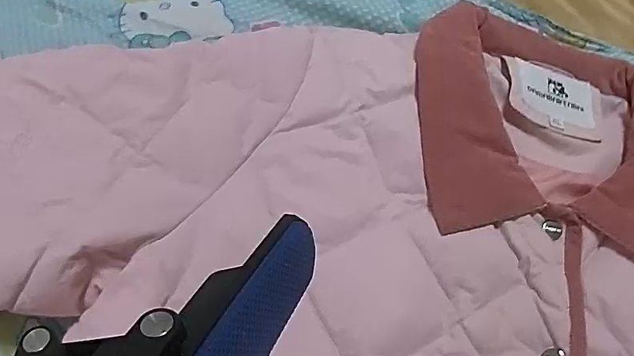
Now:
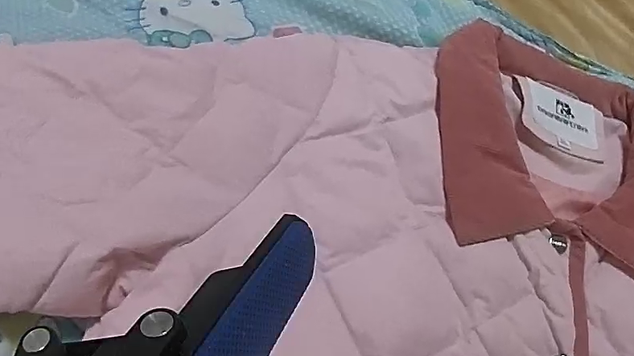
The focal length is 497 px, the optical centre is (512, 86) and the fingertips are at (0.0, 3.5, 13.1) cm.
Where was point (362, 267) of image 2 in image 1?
[338, 259]
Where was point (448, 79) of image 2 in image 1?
[428, 63]
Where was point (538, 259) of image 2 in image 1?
[529, 247]
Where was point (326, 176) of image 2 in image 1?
[300, 167]
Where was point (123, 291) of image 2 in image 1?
[98, 289]
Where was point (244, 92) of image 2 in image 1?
[218, 88]
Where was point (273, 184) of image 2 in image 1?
[245, 178]
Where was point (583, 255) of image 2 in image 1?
[580, 240]
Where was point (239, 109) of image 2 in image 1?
[212, 105]
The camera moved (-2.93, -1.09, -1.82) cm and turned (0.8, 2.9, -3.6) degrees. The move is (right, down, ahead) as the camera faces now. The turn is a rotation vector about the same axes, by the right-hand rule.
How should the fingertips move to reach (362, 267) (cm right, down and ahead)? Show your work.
In image 1: (338, 259)
Lens distortion: too large to triangulate
Estimated depth ≈ 26.7 cm
Right of the camera ≈ -8.7 cm
Down from the camera ≈ 10.6 cm
Offset = (right, down, depth) − fingertips = (-8.7, 10.6, 26.7) − (0.0, 3.5, 13.1) = (-8.7, 7.1, 13.6) cm
Between the fingers? no
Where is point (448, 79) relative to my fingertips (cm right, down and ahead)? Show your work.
In image 1: (428, 63)
Lens distortion: small
Corrected for the turn = (428, 63) rotated by (-0.8, -2.9, 3.6) degrees = (403, 64)
Disparity in x = 403 − 448 = -45 px
Pixels from centre = 403 − 512 = -109 px
Depth = (focal length × move right − pixels from centre × move ahead) ÷ disparity = (497 × (-2.93) − (-109) × (-1.82)) ÷ (-45) = (-1456.21 − 198.38) ÷ (-45) = -1654.59 ÷ (-45) = 36.8 cm
Right of the camera = (x − centre x) × depth ÷ focal length = (448 − 512) × 36.8 ÷ 497 = -4.7 cm
Down from the camera = (y − centre y) × depth ÷ focal length = (79 − 86) × 36.8 ÷ 497 = -0.5 cm
Offset = (right, down, depth) − fingertips = (-4.7, -0.5, 36.8) − (0.0, 3.5, 13.1) = (-4.7, -4.0, 23.7) cm
Between the fingers? no
